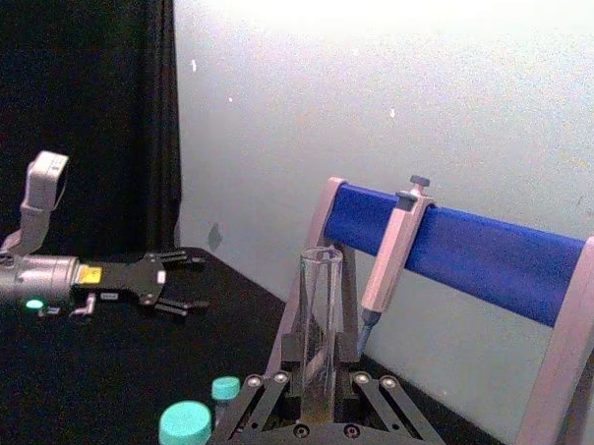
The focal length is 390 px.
distance from camera to the spot at pixel [483, 39] - 16.7in
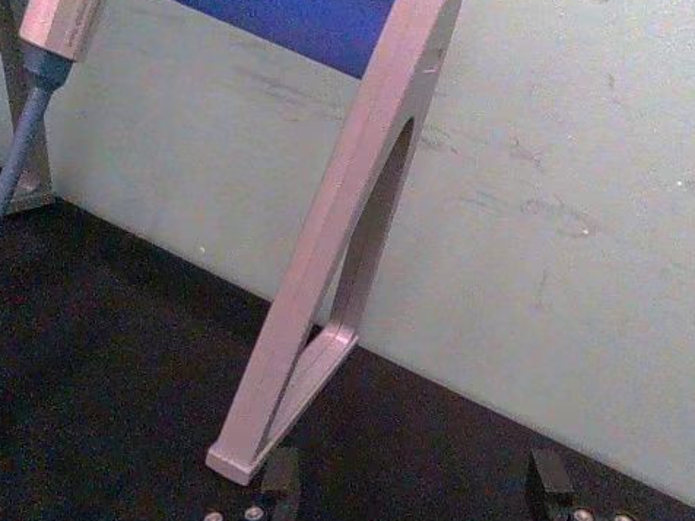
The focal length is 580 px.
distance from camera to the spot at pixel [8, 232] - 17.2in
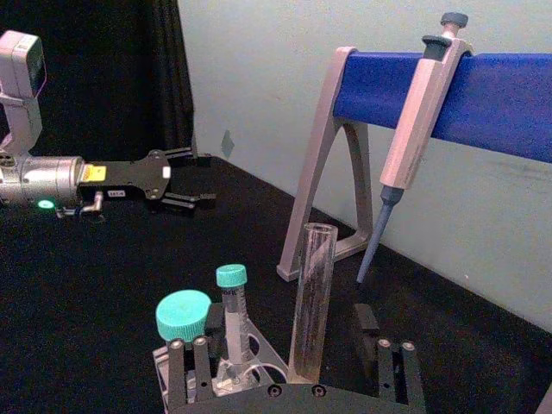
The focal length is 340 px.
distance from camera to the spot at pixel [157, 267] - 18.2in
